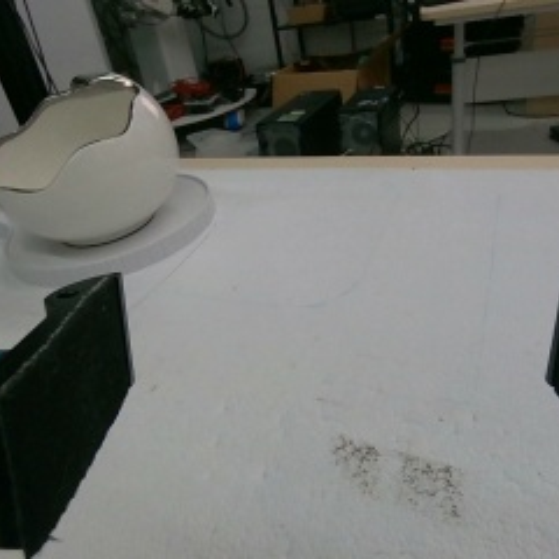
- width (the white eggshell-shaped ceramic bowl) (mm): 125
- measured depth of the white eggshell-shaped ceramic bowl (mm): 315
